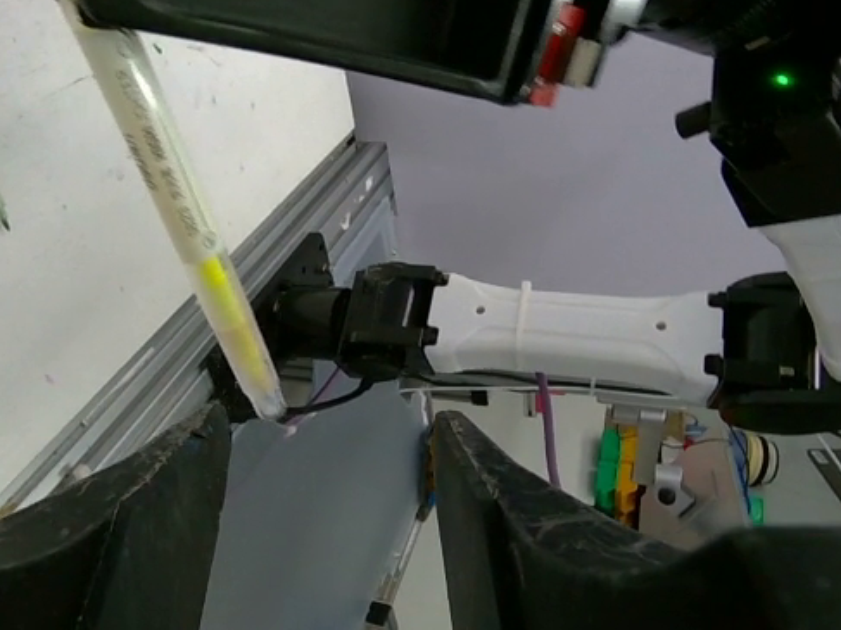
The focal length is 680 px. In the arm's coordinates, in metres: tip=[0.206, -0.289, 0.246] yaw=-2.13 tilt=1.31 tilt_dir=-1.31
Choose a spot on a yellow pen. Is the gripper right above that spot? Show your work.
Yellow pen: pixel (118, 59)
Where the gripper would land: left of the picture
Offset right in the picture ~ -0.041 m (measured parallel to the ground, though from here the point appears right of the landing spot)
Offset up in the picture ~ 0.067 m
Picture right, in the arm's axes = (cos(yaw), sin(yaw)) = (cos(-2.13), sin(-2.13)) = (-0.531, -0.848)
Picture up, in the arm's axes = (-sin(yaw), cos(yaw)) = (0.848, -0.531)
Move = offset right * picture right + offset up * picture up = -0.041 * (-0.531, -0.848) + 0.067 * (0.848, -0.531) = (0.079, -0.001) m
Target = tip + move = (0.206, -0.289) + (0.079, -0.001) = (0.285, -0.290) m
Length of the move = sqrt(0.079**2 + (-0.001)**2) = 0.079 m
Lined up (within 0.02 m)? 0.079 >= 0.02, so no
